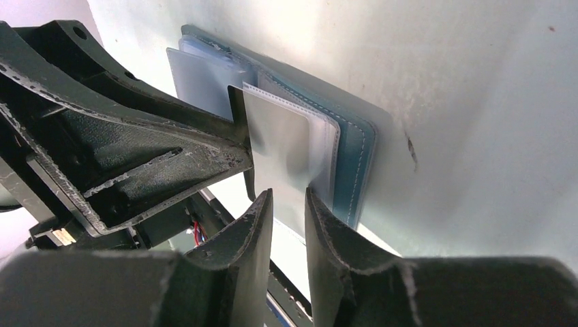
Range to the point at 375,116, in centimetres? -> 10.9 centimetres
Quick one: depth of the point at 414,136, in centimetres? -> 10.0 centimetres
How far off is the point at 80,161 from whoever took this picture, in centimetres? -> 14.0 centimetres
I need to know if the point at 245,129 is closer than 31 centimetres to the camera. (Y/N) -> Y
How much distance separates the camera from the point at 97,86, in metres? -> 0.156 metres
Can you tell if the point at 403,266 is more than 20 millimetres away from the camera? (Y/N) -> Y
